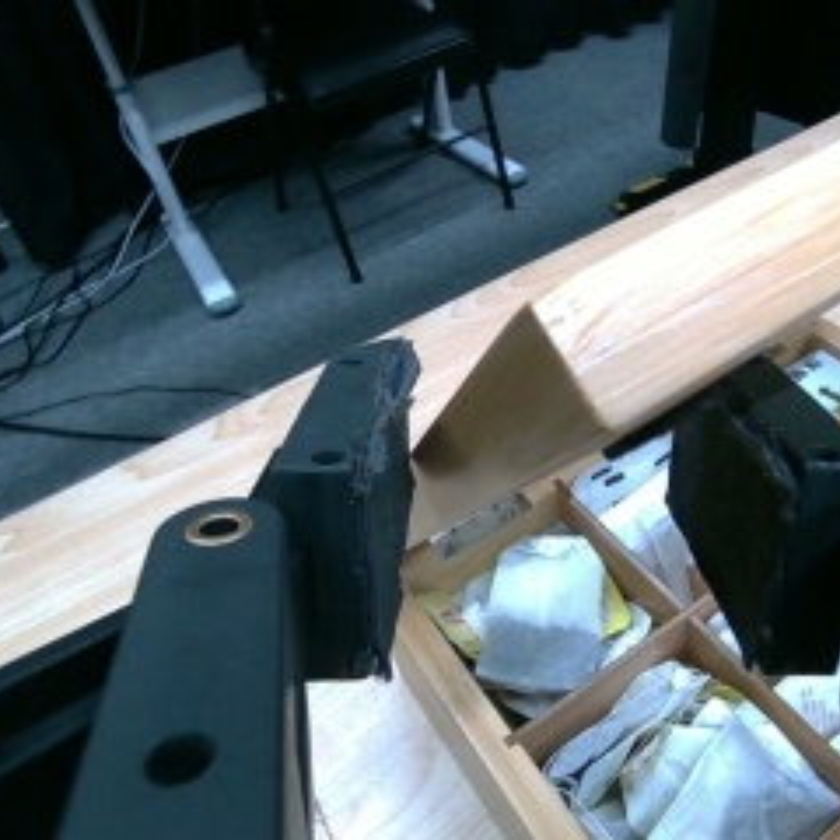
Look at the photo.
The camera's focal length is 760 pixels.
camera to the tea bag at (540,617) distance pls
[metres]
Answer: Relative to the camera, the tea bag at (540,617) sits at a depth of 0.259 metres.
Would the tea bag at (540,617) make it through a 0.02 metres-wide passage?
Answer: No
